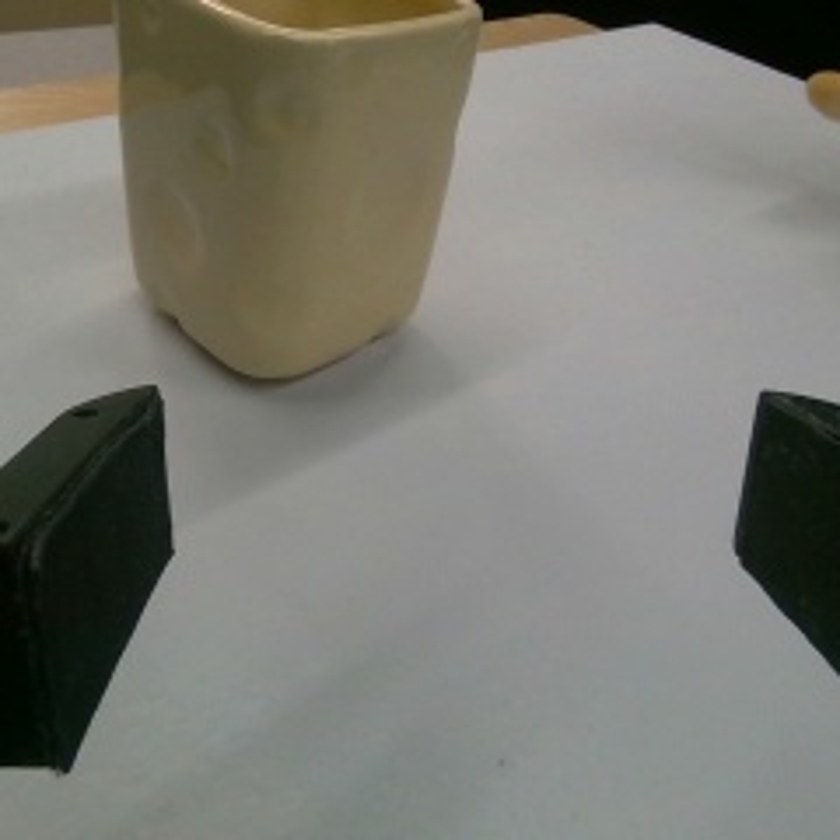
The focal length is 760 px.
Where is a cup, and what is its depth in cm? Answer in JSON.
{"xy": [292, 96], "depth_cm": 18.7}
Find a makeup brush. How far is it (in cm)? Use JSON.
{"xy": [838, 96], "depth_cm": 34.6}
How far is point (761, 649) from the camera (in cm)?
20.3
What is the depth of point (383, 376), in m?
0.26
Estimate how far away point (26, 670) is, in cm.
6.6
